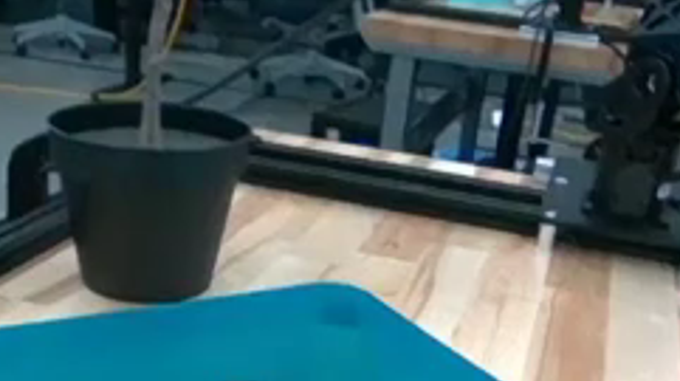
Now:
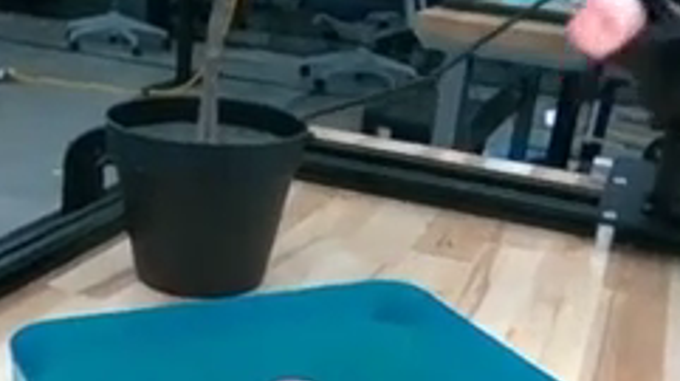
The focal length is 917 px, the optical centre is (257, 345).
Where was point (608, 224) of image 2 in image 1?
[550, 223]
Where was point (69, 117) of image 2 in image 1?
[17, 122]
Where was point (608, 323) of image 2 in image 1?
[550, 320]
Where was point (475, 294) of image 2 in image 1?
[420, 295]
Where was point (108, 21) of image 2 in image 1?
[55, 25]
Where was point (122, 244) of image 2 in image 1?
[68, 250]
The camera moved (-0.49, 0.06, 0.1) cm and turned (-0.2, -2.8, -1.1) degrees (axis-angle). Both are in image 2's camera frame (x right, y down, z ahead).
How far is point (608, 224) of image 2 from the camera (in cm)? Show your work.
Match in image 1: (550, 223)
Lens distortion: small
With the camera's turn undone = (550, 223) rotated by (0.2, 2.8, 1.1) degrees = (603, 224)
Shift in x = 603 − 608 = -5 px, too small to triangulate
Depth ≈ 70.7 cm
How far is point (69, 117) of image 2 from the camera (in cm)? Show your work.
Match in image 1: (17, 122)
Lens distortion: small
With the camera's turn undone = (17, 122) rotated by (0.2, 2.8, 1.1) degrees = (68, 117)
Shift in x = 68 − 69 = -1 px, too small to triangulate
Depth ≈ 431.7 cm
